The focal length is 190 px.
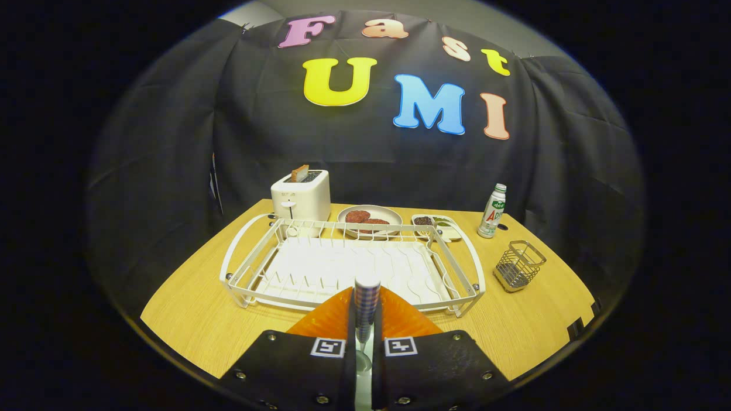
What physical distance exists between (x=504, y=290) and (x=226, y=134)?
3.877 feet

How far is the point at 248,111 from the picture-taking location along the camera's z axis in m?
0.633

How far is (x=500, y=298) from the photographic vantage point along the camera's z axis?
10.99 inches

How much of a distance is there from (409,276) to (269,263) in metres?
0.319

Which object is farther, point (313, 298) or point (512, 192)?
point (512, 192)

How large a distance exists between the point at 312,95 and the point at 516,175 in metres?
1.106

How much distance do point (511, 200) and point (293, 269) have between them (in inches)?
43.55

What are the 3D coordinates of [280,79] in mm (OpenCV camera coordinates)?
(-367, -629, 593)

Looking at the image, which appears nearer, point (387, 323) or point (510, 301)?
point (387, 323)

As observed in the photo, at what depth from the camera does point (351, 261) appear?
0.417 meters

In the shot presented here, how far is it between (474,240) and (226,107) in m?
1.201

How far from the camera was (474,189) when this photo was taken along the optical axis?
847mm

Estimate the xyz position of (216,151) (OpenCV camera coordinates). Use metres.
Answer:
(-0.721, -0.310, 0.684)

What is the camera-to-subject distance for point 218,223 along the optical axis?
2.643 ft

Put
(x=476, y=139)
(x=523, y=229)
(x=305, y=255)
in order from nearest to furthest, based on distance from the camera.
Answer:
(x=305, y=255)
(x=523, y=229)
(x=476, y=139)

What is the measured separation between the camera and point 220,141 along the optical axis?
66.9 cm

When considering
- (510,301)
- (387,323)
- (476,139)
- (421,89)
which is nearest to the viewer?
(387,323)

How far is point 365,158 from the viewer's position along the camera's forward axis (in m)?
0.774

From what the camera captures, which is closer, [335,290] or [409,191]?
[335,290]

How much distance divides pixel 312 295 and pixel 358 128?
69.4cm

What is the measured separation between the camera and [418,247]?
1.538ft

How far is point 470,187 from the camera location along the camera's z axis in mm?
843

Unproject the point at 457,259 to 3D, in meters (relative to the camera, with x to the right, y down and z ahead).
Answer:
(0.237, 0.155, 0.433)
